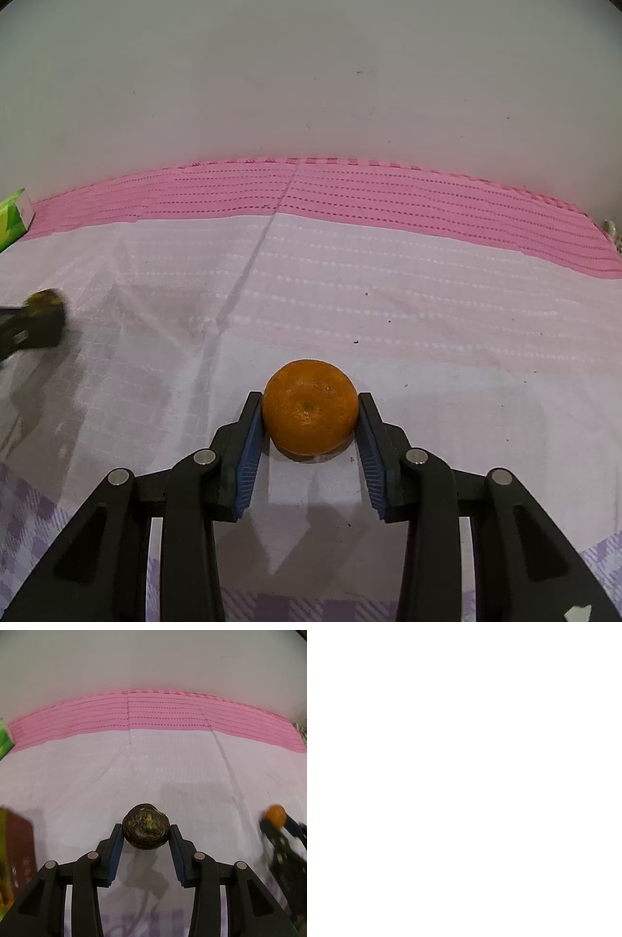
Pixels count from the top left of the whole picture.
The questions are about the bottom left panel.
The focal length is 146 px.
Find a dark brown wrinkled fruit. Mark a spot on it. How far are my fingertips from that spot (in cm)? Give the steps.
Where the fingertips would meet: at (145, 828), depth ~ 13.1 cm
Dark brown wrinkled fruit: at (146, 829), depth ~ 10.4 cm
Forward = object depth - fingertip depth = 10.4 - 13.1 = -2.7 cm
Right of the fingertips ~ 0.1 cm
Down from the fingertips ~ -0.6 cm
Straight-line distance = sqrt(forward**2 + right**2 + down**2) = sqrt((-2.7)**2 + 0.1**2 + (-0.6)**2) = 2.8 cm
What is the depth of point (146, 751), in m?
0.196
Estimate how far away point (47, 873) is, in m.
0.054
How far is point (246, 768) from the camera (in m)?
0.189
